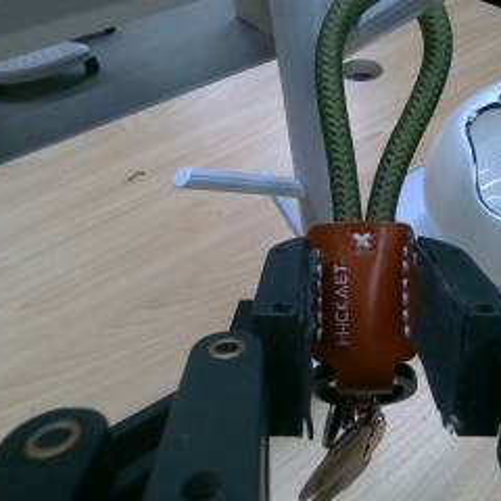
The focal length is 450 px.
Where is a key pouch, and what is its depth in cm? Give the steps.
Position in the image: (364, 274)
Endpoints: (360, 223), (369, 394)
Span in the image = √((369 - 360)² + (394 - 223)²) = 171 px
Physical span ≈ 3.6 cm
Distance from the camera = focal length · physical span / span in the image = 450 · 3.6 / 171 = 9.5 cm
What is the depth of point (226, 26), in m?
1.907
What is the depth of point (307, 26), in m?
0.115
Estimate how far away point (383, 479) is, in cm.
23.0
